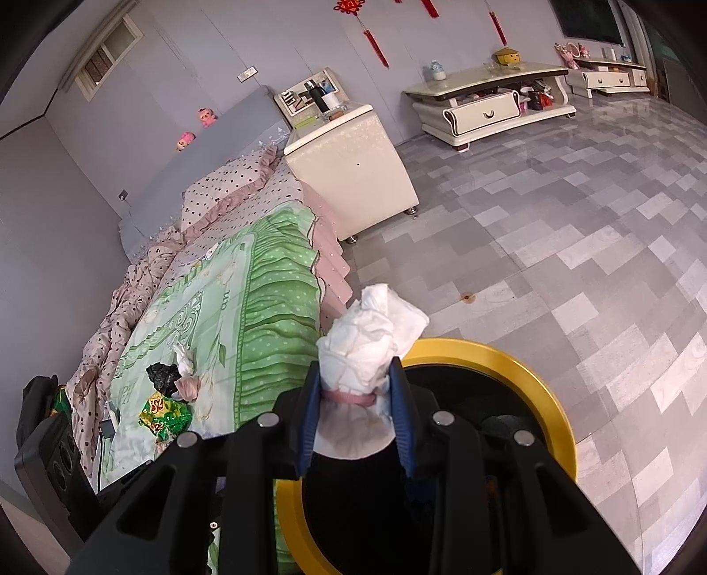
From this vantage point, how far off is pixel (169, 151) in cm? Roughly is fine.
176 cm
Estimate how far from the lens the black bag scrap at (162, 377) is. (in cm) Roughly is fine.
51 cm
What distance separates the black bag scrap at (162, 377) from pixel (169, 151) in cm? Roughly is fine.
233 cm
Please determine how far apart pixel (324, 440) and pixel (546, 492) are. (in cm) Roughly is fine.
9 cm
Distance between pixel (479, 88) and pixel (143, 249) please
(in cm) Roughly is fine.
303 cm
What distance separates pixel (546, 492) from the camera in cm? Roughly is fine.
4 cm
